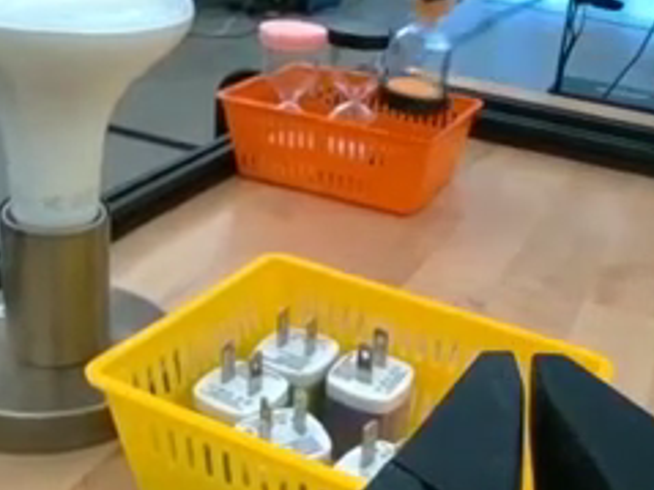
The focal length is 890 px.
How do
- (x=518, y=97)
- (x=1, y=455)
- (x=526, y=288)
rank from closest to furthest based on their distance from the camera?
(x=1, y=455)
(x=526, y=288)
(x=518, y=97)

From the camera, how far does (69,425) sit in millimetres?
351

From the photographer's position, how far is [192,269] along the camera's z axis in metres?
0.494

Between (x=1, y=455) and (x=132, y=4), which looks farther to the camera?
(x=1, y=455)

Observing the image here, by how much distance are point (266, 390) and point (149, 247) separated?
0.682ft

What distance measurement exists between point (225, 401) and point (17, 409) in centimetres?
8.4

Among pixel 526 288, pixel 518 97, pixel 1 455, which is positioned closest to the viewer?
pixel 1 455

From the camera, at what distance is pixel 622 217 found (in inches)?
23.23

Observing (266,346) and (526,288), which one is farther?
(526,288)

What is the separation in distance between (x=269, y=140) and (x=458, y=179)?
5.59 inches

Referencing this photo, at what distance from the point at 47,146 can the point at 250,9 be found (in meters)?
4.592

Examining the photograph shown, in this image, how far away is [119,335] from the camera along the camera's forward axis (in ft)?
1.308

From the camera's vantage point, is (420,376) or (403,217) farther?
(403,217)

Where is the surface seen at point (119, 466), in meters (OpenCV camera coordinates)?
(-0.077, 0.083, 0.348)

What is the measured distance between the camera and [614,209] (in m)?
0.604

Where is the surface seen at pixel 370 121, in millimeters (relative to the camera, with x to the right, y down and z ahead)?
(32, -86, 619)

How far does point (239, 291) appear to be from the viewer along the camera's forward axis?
0.367 m

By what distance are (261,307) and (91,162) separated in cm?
8.8

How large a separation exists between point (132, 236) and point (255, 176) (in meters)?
0.112

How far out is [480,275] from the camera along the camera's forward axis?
50.3cm

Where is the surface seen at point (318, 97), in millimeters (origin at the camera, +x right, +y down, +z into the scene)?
(-4, -102, 614)

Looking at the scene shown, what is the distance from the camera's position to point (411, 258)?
0.517m

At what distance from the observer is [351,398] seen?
334mm
